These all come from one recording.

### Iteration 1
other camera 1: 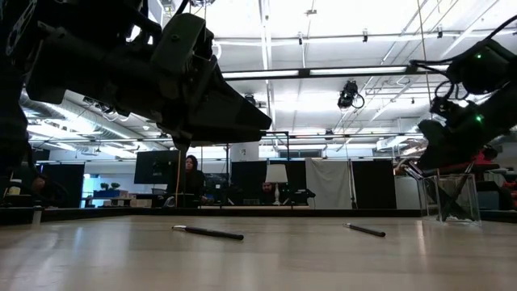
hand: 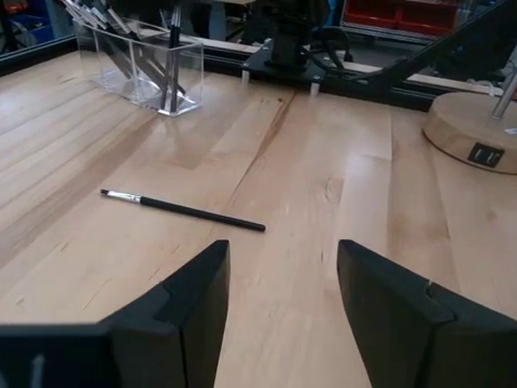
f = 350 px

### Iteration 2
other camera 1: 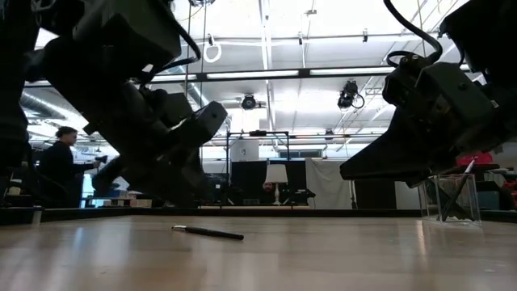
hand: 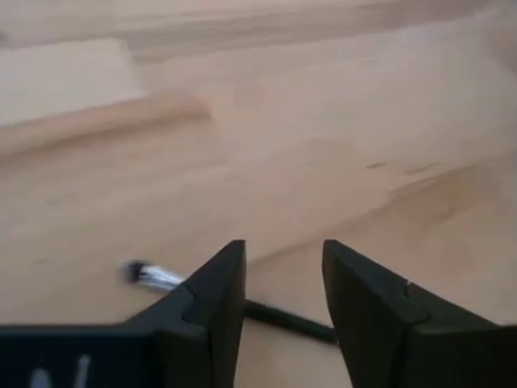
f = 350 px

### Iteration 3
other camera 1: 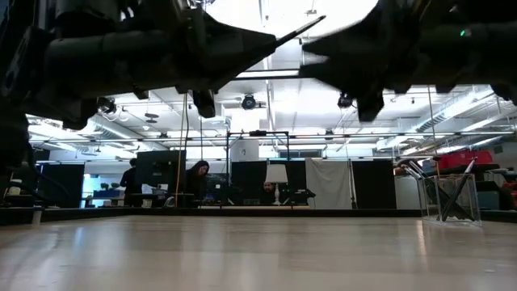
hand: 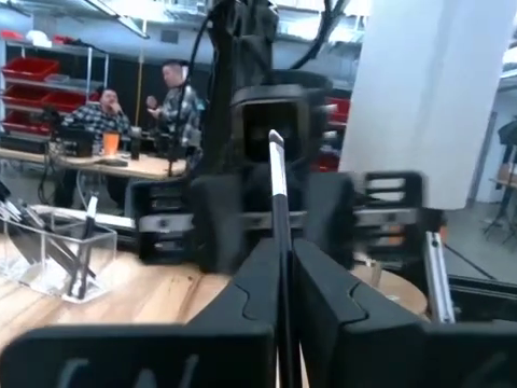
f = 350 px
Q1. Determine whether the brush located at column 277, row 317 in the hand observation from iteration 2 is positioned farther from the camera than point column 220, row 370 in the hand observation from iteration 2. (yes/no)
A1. yes

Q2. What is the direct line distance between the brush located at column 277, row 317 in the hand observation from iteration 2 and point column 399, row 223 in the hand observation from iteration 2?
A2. ~81 millimeters

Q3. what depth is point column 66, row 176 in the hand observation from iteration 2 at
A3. About 138 millimeters from the camera.

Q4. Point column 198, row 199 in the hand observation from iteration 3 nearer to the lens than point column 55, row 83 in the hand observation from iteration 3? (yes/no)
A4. yes

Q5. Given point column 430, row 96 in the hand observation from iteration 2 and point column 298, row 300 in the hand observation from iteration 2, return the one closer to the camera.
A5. The nearer one is point column 298, row 300 in the hand observation from iteration 2.

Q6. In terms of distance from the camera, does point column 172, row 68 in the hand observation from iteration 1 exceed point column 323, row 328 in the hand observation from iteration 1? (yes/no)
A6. yes

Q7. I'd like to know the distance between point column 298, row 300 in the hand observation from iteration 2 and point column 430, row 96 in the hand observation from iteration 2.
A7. About 167 millimeters apart.

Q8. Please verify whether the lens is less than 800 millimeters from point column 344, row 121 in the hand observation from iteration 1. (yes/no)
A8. yes

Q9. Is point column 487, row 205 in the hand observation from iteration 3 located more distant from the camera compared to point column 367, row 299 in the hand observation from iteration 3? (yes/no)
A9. yes

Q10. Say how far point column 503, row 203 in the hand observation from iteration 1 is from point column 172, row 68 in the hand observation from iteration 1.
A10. ~380 millimeters

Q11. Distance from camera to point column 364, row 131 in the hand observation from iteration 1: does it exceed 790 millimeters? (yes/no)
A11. no

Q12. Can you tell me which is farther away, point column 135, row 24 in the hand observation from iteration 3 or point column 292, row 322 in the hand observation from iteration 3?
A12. Point column 135, row 24 in the hand observation from iteration 3 is more distant.

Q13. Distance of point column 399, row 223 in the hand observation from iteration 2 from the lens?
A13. Roughly 172 millimeters from the viewpoint.

